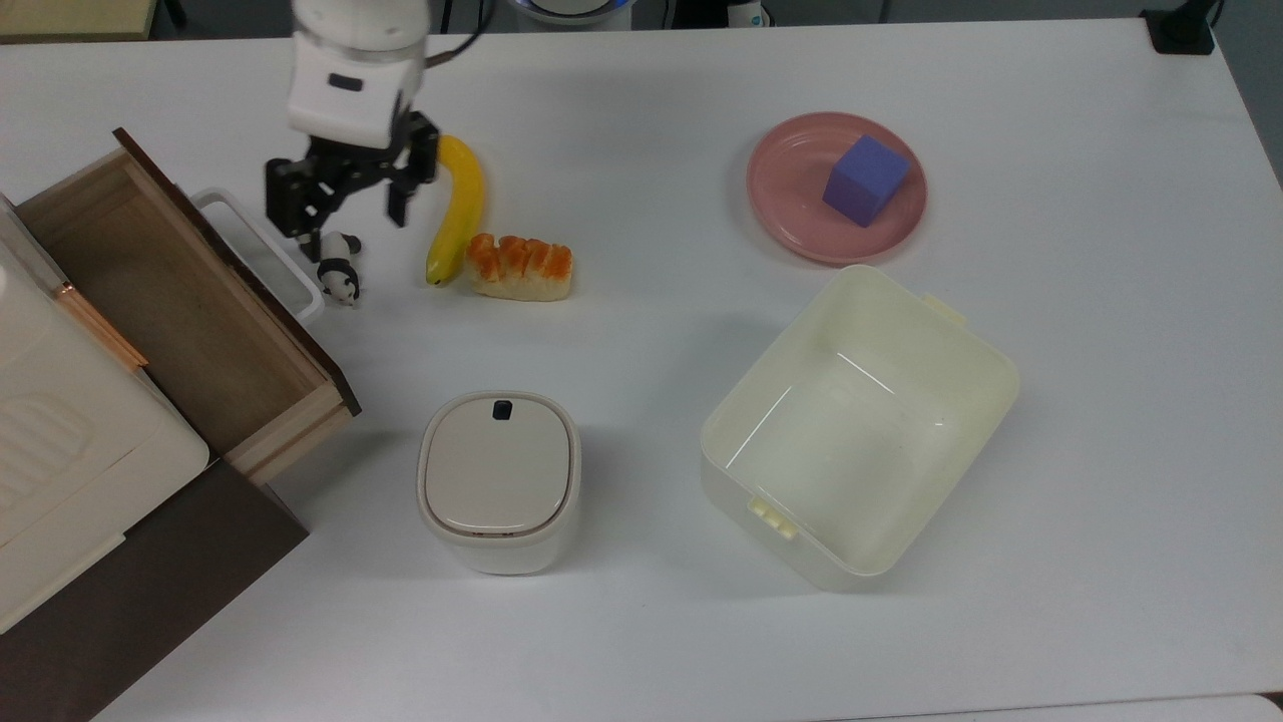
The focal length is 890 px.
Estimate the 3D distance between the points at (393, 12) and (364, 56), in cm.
3.5
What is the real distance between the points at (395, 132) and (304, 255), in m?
0.144
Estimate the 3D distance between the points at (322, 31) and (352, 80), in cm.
3.5
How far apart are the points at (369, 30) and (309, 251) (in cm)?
22.4
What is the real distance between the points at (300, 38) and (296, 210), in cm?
14.1
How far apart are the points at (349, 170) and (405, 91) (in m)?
0.102
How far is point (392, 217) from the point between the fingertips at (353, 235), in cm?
4.0
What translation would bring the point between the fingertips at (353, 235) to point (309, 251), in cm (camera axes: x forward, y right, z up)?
-3.8, -2.4, -1.8
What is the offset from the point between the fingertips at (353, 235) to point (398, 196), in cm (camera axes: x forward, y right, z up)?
-0.3, 4.0, 3.3
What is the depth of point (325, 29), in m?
0.567
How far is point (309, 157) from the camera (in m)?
0.667
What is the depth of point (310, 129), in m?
0.571
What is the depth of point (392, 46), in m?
0.582
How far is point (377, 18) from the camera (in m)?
0.563
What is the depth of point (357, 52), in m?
0.575
